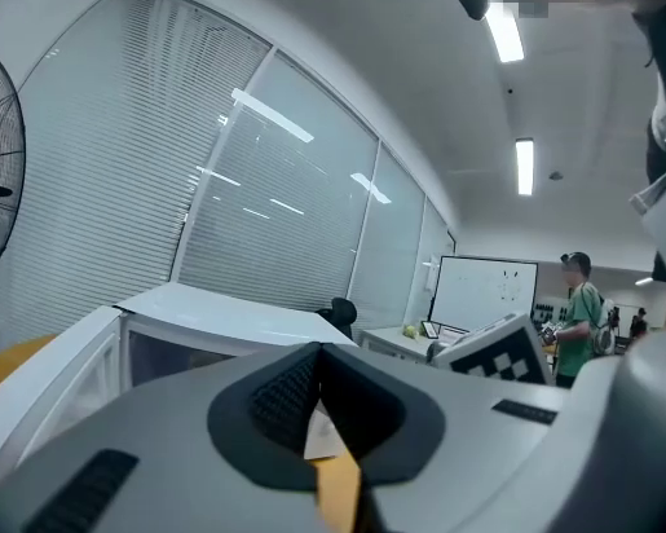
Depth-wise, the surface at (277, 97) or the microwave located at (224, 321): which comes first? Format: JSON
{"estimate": "microwave located at (224, 321)"}
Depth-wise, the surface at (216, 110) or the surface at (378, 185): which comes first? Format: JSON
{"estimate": "surface at (216, 110)"}
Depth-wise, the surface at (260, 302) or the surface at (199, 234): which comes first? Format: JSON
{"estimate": "surface at (199, 234)"}
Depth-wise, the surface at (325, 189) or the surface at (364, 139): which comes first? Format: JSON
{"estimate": "surface at (325, 189)"}
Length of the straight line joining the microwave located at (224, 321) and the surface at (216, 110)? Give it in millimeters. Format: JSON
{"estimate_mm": 957}
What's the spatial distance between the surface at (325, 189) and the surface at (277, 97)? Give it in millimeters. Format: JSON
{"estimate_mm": 619}
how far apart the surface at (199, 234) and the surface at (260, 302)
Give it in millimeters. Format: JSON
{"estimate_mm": 448}
